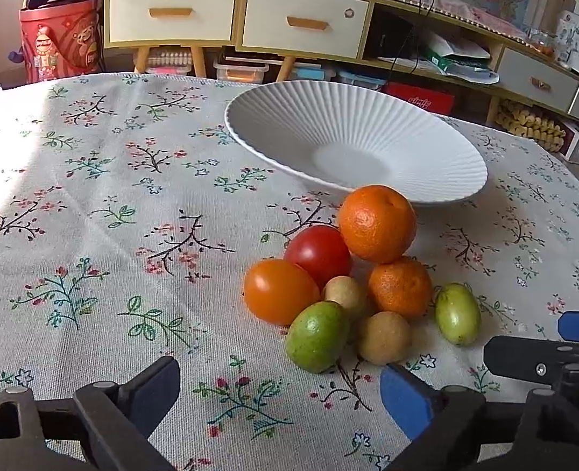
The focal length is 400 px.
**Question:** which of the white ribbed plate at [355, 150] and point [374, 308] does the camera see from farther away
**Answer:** The white ribbed plate at [355, 150].

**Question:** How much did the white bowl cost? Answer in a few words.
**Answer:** Can't tell from the photo.

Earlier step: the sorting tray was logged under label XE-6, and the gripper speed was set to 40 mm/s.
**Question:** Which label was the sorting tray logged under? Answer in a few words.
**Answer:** Label XE-6.

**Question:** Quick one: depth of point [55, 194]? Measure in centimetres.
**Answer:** Approx. 24.6 centimetres.

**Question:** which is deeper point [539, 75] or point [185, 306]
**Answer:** Point [539, 75].

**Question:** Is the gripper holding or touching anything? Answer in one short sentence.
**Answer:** The gripper doesn't appear to be holding anything.

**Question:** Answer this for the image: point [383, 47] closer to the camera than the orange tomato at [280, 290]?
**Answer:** No.

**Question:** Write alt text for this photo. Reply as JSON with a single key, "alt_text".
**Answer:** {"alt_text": "A robot gripper in front of a small pile of colourful fruit and a white ribbed bowl on a floral tablecloth"}

